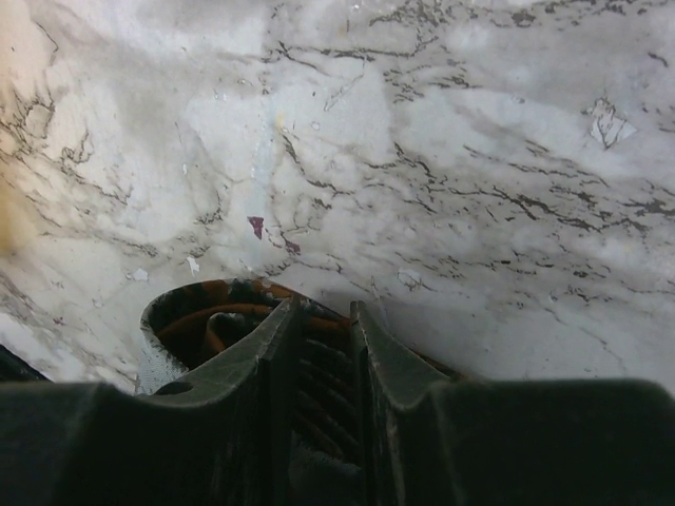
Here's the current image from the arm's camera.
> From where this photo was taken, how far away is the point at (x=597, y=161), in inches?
Estimated at 4.0 inches.
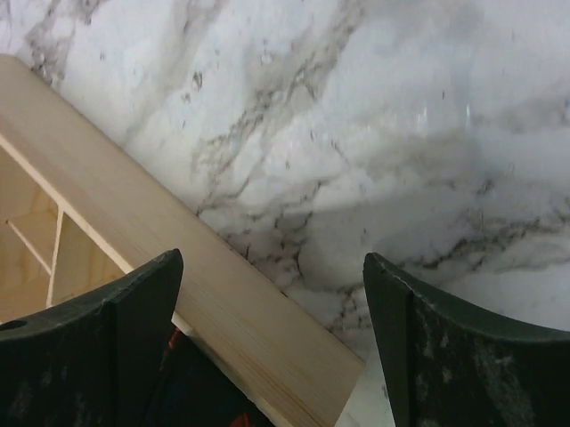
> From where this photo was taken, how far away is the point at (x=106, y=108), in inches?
Estimated at 8.4 inches.
